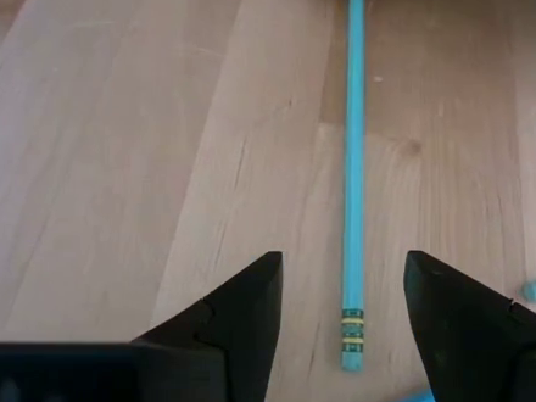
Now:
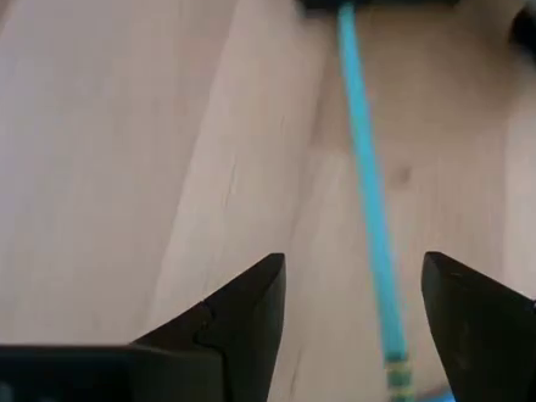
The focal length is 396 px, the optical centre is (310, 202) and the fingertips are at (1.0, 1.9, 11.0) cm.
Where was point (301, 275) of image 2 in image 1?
[311, 260]
